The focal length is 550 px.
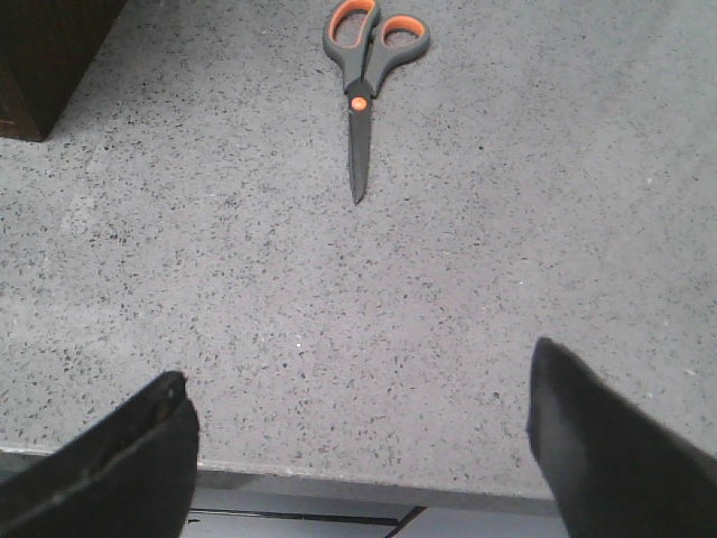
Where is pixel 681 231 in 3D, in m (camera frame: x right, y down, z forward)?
(0.204, -0.015, 0.347)

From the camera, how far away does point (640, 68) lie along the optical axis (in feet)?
1.453

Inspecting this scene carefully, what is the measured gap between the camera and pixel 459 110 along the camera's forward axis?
1.272 ft

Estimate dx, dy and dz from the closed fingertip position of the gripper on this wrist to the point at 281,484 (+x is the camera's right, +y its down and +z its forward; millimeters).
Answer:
(-35, 68, 125)

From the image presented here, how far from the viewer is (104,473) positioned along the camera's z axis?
0.079 metres

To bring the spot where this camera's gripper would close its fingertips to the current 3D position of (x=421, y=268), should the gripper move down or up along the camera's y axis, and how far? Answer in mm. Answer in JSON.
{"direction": "up", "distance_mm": 25}

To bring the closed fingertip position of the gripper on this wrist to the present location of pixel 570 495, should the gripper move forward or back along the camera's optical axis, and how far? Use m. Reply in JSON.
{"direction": "back", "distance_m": 0.018}

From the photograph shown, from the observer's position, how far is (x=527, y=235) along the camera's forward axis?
330 millimetres

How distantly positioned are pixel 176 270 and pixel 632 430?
0.802 ft

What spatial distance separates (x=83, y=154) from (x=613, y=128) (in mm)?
351

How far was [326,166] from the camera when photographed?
0.342 meters

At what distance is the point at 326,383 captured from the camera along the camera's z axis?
0.263 m

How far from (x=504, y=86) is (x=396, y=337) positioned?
0.749ft

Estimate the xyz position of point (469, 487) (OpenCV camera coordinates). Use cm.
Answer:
(5.1, 10.2, 24.4)

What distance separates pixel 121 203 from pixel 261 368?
12.5cm

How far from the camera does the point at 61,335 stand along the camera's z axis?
10.25 inches

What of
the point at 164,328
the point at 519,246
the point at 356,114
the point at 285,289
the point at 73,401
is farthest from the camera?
the point at 356,114

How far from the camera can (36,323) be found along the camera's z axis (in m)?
0.262

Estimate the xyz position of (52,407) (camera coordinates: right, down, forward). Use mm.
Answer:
(-132, 66, 242)

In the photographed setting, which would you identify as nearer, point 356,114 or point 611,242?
point 611,242

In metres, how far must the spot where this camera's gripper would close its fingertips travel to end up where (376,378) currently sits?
0.154

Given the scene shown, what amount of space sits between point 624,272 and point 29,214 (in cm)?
33.1

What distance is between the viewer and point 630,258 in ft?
1.082

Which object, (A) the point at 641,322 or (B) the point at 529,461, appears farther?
(A) the point at 641,322

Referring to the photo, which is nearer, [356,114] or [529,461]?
[529,461]

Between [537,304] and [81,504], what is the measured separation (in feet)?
0.878

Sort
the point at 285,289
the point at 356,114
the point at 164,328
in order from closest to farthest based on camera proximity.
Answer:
the point at 164,328, the point at 285,289, the point at 356,114
